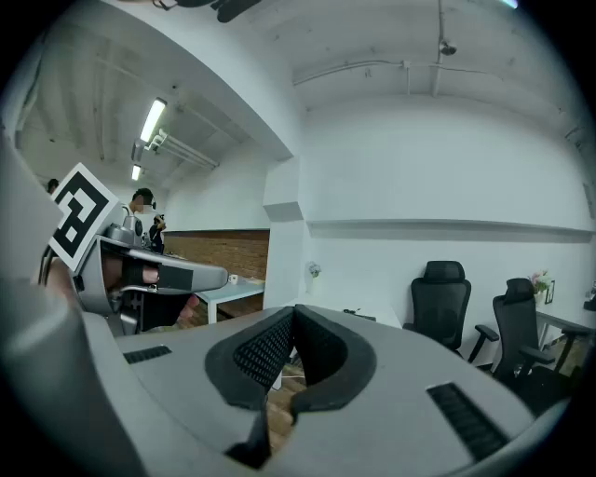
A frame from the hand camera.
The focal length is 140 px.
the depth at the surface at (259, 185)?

1849 mm

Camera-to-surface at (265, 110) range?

955 mm

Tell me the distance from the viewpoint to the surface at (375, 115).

1214 mm

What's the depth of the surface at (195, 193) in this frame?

2846 mm

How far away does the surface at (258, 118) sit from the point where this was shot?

931 mm

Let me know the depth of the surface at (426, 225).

1003 mm

